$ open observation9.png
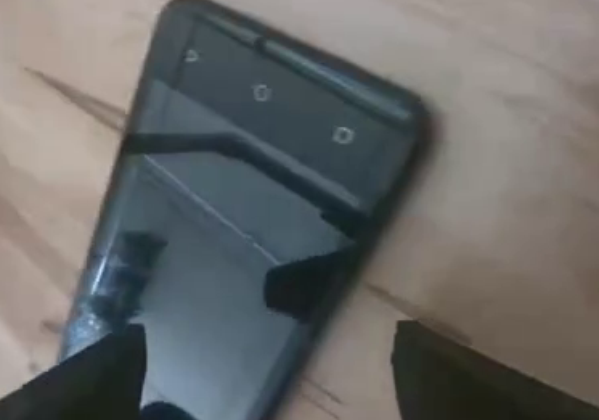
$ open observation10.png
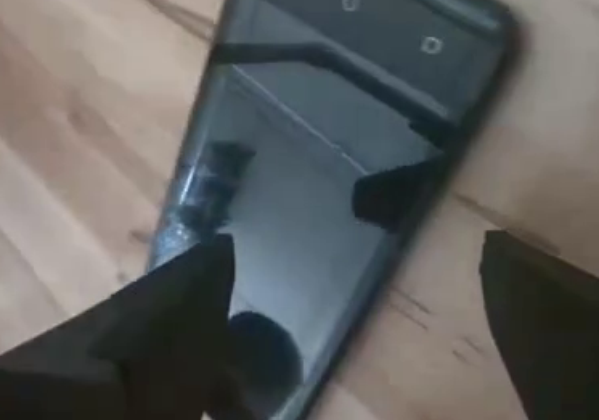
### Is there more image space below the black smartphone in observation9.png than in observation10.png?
No.

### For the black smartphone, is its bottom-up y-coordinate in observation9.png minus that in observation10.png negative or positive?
Negative.

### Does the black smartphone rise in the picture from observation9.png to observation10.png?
Yes.

